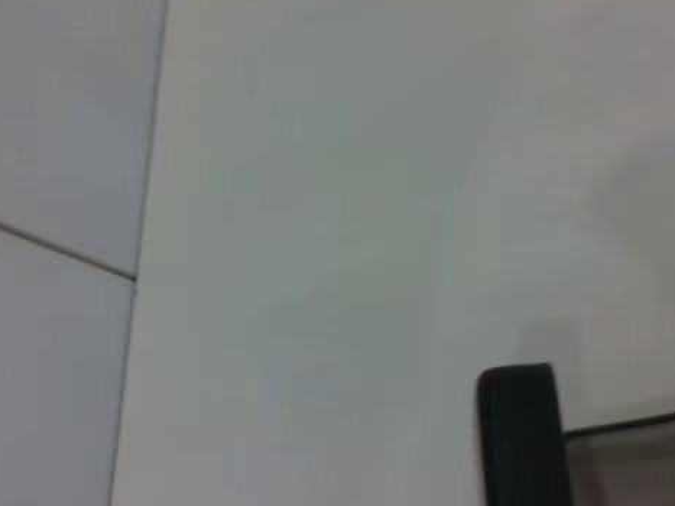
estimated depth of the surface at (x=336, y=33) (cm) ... 38.8
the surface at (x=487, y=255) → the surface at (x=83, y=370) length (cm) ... 19.1
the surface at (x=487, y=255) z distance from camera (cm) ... 29.1
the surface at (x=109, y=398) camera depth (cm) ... 38.7
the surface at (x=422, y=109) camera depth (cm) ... 33.5
